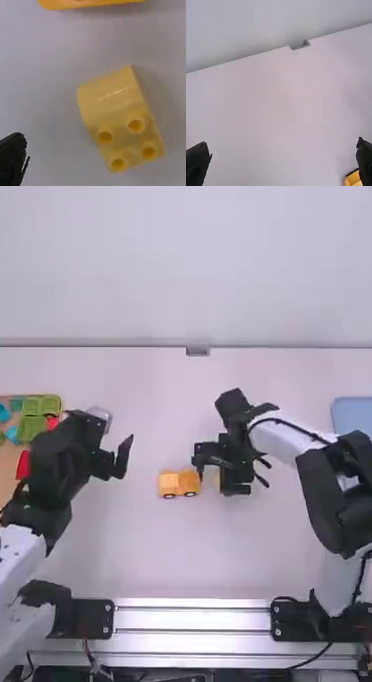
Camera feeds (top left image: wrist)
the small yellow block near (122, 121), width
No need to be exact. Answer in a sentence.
A gripper closing on the small yellow block near (122, 121) needs an opening of about 3 cm.
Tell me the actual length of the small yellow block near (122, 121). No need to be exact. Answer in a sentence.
A ruler laid along the small yellow block near (122, 121) would read about 5 cm.
